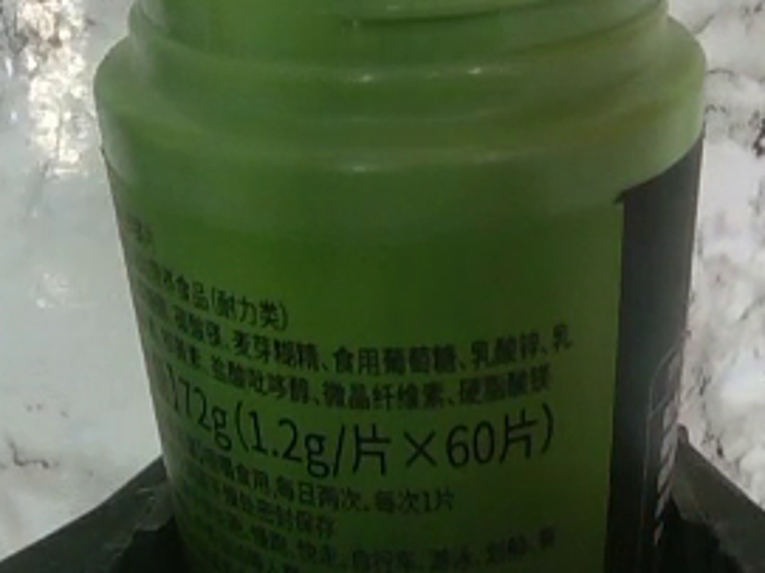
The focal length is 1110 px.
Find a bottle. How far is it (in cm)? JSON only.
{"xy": [399, 94], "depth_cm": 7.2}
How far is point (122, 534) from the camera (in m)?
0.10
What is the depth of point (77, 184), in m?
0.17
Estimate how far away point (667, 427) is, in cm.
9.8
